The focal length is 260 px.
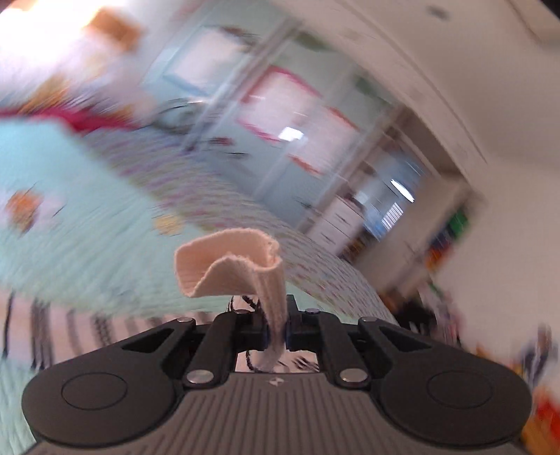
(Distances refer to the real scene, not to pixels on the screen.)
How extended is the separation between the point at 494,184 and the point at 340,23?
90.89 inches

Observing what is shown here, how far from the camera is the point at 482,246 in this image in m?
1.928

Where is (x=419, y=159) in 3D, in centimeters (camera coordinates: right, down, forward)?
(183.5, -98.6, 284.6)

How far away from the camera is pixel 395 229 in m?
3.050

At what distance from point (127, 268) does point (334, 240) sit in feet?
7.405

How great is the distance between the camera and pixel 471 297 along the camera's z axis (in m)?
1.791

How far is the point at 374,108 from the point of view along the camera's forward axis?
6.889ft

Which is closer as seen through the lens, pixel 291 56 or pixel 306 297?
pixel 306 297

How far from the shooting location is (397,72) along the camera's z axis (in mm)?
1930

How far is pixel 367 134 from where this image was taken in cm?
219.8

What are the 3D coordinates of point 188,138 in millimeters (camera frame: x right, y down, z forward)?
(-761, -861, 2065)

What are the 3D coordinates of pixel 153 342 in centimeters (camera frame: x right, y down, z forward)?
(-4.3, 3.7, 7.9)

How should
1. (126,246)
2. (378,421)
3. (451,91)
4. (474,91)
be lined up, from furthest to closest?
(451,91)
(474,91)
(126,246)
(378,421)

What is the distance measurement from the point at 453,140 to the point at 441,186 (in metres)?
0.608

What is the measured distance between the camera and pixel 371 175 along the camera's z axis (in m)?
2.764

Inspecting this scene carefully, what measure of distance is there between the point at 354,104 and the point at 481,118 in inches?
55.93

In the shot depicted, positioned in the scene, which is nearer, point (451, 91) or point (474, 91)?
point (474, 91)

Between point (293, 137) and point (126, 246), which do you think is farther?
point (293, 137)

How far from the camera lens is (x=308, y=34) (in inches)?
69.86

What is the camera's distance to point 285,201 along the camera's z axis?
7.781ft

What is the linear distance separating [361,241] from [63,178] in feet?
15.044

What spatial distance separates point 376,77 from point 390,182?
5.018ft

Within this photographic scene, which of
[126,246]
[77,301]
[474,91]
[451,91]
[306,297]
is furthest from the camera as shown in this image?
[451,91]
